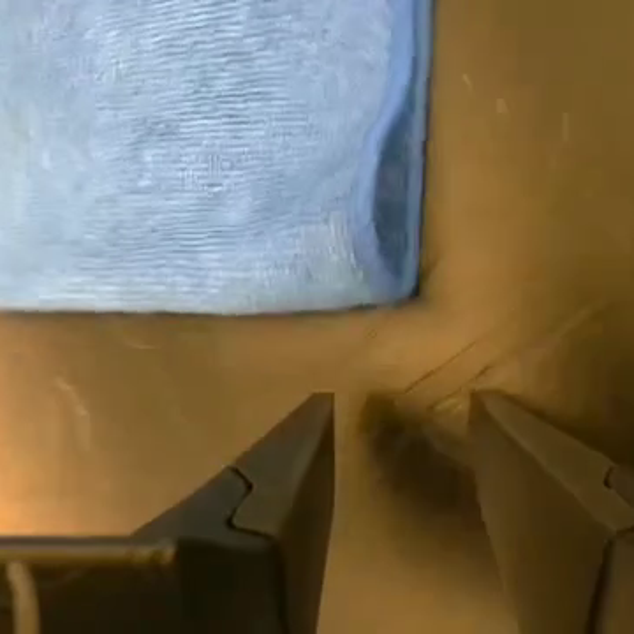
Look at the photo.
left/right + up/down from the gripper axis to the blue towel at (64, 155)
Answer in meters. Left by 0.082 m, up by 0.046 m.
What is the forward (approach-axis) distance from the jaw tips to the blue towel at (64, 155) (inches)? 2.0 in.
